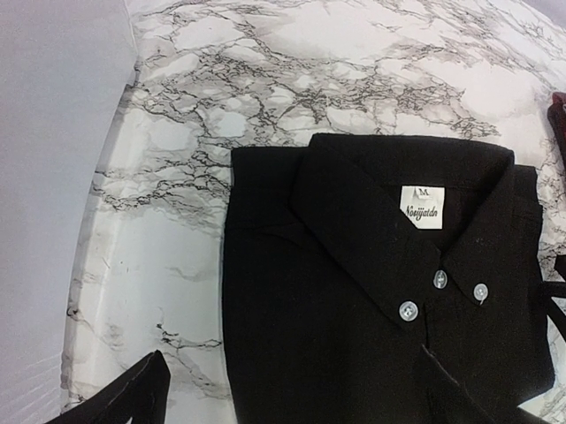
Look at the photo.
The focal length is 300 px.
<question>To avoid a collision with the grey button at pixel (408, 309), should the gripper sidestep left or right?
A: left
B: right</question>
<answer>A</answer>
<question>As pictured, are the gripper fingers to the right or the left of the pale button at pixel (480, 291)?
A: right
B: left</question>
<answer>B</answer>
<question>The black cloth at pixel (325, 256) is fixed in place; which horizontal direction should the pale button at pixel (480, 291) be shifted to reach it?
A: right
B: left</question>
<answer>B</answer>
